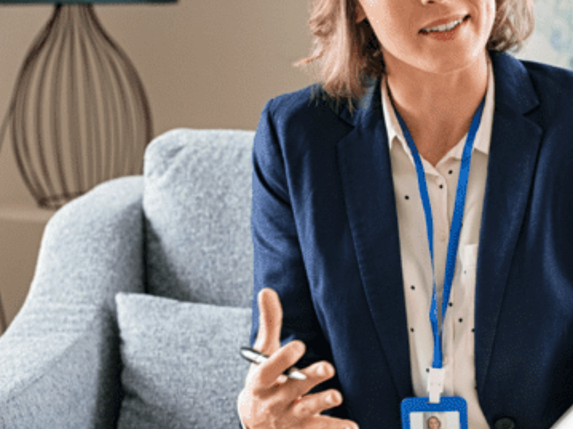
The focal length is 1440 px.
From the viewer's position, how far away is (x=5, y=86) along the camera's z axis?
3.93m

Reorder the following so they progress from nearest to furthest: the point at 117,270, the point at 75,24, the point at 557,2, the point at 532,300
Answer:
the point at 532,300, the point at 117,270, the point at 557,2, the point at 75,24

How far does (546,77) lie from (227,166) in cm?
70

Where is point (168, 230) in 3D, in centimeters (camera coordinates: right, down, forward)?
(-21, 3, 257)

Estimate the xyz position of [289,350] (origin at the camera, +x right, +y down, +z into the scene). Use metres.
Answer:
(0.00, 0.17, 1.80)

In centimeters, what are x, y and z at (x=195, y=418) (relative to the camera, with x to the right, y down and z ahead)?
(-15, 33, 234)

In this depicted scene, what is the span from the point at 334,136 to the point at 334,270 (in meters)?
0.20

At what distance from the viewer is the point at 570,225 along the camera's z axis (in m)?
1.93

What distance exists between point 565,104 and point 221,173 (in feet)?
2.48

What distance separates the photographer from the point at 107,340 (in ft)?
8.07

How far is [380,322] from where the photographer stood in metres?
1.95

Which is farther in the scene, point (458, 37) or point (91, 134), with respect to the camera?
point (91, 134)

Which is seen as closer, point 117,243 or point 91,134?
point 117,243

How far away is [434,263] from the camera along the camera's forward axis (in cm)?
196

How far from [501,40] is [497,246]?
372 mm

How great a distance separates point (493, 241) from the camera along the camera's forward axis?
1.92 m

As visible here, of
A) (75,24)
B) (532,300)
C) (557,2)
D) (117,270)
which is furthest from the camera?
(75,24)

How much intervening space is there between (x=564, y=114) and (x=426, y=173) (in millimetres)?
206

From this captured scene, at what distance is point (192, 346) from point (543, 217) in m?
0.70

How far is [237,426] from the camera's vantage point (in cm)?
231

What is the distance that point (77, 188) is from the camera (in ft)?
12.9

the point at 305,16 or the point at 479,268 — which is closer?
the point at 479,268

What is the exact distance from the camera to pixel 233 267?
8.21 feet
